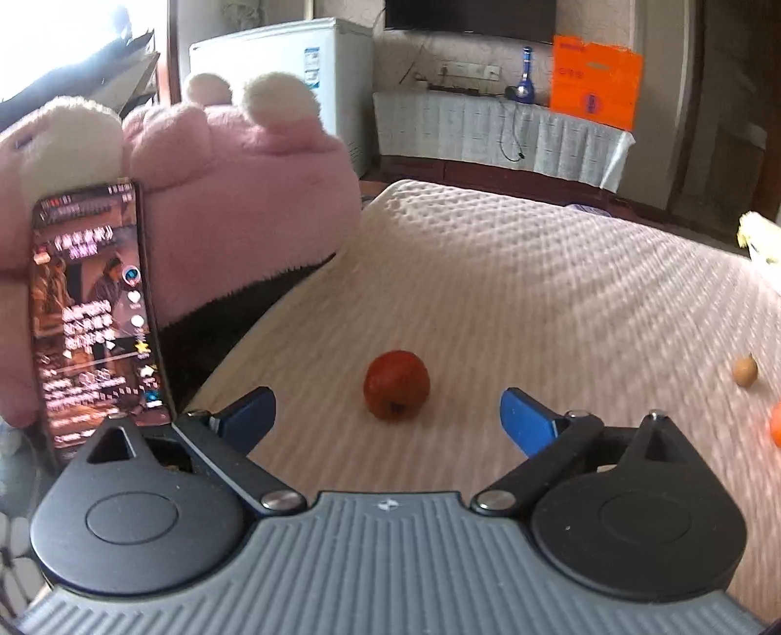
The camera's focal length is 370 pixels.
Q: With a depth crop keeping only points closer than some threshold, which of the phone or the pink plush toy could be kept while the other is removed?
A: The phone.
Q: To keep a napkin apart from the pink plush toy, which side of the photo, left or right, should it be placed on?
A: Right.
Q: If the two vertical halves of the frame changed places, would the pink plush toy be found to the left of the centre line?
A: No.
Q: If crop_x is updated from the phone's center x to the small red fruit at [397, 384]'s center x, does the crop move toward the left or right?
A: Right.
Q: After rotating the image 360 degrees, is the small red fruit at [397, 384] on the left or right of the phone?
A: Right.
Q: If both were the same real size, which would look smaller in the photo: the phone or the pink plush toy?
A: The pink plush toy.
